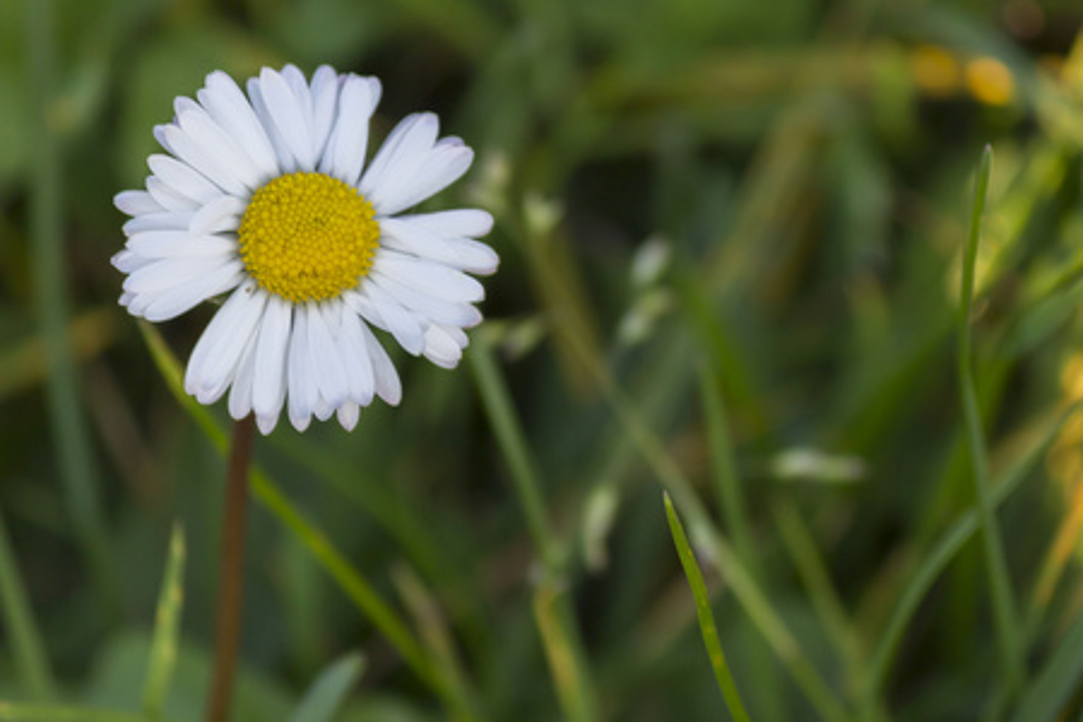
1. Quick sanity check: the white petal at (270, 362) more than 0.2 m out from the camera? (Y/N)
N
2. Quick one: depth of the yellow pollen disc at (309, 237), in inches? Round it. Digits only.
4
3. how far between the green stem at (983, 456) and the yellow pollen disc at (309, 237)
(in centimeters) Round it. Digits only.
5
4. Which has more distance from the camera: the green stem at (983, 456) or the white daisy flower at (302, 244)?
green stem
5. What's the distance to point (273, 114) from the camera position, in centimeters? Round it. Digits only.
10
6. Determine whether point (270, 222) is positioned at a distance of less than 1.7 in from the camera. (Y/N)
N
